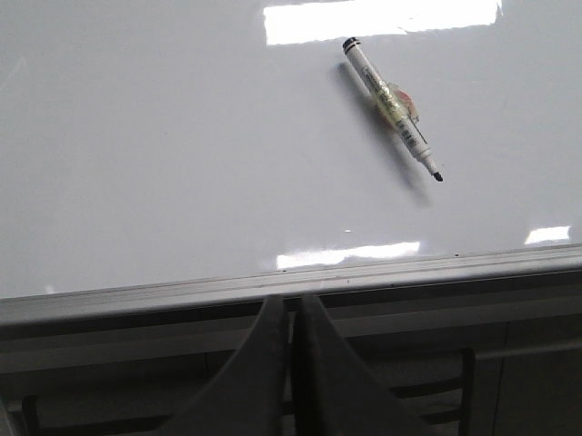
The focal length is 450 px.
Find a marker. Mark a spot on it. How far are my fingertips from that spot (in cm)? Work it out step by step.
Where the fingertips would meet: at (290, 327), depth ≈ 11.6 cm
Marker: at (395, 104), depth ≈ 35.2 cm
Forward = object depth − fingertip depth = 35.2 − 11.6 = 23.6 cm
Right of the fingertips ≈ 8.1 cm
Down from the fingertips ≈ -10.7 cm
Straight-line distance = √(forward² + right² + down²) = √(23.6² + 8.1² + (-10.7)²) = 27.1 cm
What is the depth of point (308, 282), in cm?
33.7
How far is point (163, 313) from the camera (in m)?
0.34
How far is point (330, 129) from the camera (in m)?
0.37
